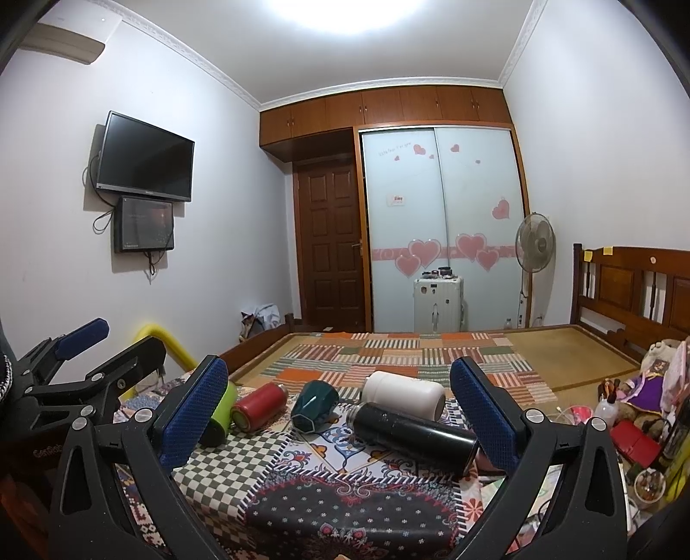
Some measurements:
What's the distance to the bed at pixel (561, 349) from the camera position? About 94 cm.
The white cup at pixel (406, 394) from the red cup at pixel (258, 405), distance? Around 25 cm.
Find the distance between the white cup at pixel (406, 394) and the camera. Around 39 cm.
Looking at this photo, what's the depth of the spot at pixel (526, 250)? 149 cm or so.
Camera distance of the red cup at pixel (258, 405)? Roughly 42 cm from the viewpoint.
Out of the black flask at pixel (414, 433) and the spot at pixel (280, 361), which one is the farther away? The spot at pixel (280, 361) is farther.
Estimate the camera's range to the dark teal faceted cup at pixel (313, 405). Close to 42 cm.
